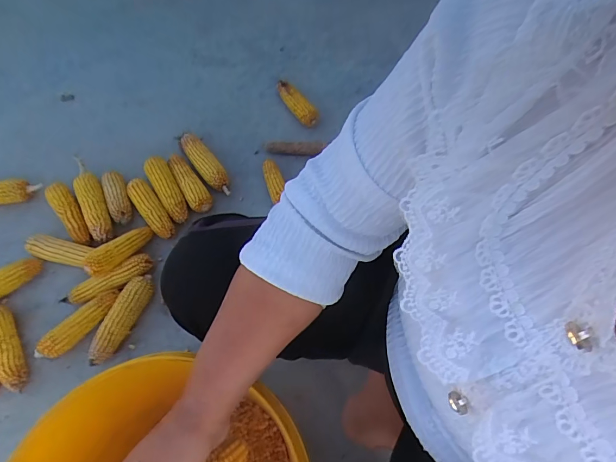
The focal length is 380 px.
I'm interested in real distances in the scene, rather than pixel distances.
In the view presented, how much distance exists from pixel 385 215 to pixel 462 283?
0.285 ft

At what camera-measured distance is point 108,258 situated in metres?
0.742

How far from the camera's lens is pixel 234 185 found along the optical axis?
86.2 cm

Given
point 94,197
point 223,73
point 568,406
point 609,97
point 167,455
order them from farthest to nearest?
point 223,73 → point 94,197 → point 167,455 → point 568,406 → point 609,97

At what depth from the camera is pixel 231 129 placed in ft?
2.932

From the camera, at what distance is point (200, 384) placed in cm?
32.4

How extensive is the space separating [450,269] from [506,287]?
1.23 inches

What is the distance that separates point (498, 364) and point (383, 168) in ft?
0.468

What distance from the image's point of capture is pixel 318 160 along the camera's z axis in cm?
32.8

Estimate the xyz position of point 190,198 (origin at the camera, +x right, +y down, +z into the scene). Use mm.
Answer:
(-253, -71, 820)

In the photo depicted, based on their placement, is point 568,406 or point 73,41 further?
point 73,41

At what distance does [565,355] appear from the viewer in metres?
0.199

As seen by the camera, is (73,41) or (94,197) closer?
(94,197)

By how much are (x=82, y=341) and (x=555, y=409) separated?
2.553 feet

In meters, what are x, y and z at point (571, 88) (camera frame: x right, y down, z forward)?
(0.113, -0.061, 0.164)

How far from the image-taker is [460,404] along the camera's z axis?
24.3cm

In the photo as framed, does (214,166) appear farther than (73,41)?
No

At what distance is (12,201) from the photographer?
84.8 centimetres

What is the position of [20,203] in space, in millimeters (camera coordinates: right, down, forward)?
(-649, -62, 860)

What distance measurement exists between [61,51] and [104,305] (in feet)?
2.497

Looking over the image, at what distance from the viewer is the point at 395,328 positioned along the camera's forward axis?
0.386 meters

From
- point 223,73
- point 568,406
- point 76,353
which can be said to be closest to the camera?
point 568,406
